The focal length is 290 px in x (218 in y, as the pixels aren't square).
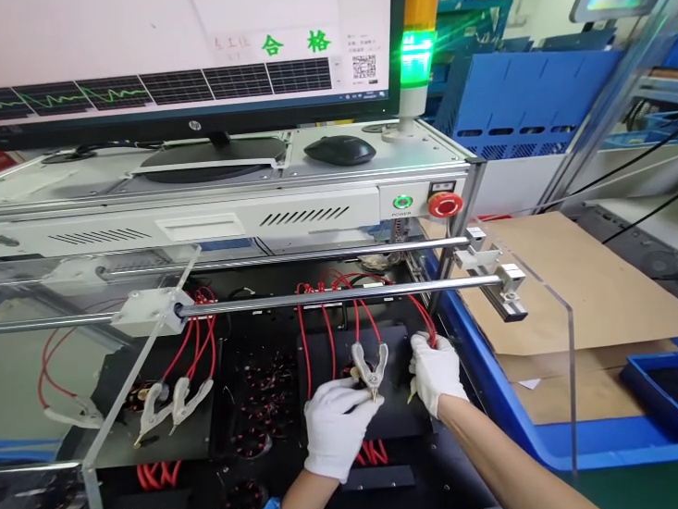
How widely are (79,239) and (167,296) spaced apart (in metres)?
0.17

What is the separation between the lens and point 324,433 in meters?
0.30

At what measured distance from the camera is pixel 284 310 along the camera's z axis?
0.66 metres

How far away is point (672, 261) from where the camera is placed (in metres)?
0.60

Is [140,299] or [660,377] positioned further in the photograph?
[660,377]

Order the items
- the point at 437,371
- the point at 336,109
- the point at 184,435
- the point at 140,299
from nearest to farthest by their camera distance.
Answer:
the point at 140,299
the point at 437,371
the point at 336,109
the point at 184,435

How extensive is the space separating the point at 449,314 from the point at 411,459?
0.31 m

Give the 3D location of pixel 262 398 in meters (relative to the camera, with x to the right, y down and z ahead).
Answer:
(-0.125, 0.315, 0.463)

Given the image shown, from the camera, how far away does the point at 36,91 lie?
0.35m

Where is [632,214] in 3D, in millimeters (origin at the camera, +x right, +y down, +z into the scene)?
(762, -137, 736)

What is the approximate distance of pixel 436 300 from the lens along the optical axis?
57.9 cm

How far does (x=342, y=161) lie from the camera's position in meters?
0.37

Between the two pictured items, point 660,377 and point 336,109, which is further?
point 660,377

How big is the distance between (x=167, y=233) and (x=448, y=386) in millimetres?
412

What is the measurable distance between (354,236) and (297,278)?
294mm

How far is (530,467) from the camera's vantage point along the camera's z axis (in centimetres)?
25.5

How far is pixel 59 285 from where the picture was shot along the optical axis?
36.2cm

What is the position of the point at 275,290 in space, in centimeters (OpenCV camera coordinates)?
(-16.4, 12.7, 75.4)

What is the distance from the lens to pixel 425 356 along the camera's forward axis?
14.07 inches

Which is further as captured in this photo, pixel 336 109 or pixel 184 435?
pixel 184 435

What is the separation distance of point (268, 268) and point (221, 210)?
1.626ft

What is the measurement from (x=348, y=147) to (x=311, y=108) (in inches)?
3.30

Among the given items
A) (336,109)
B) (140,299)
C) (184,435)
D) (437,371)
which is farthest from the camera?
(184,435)
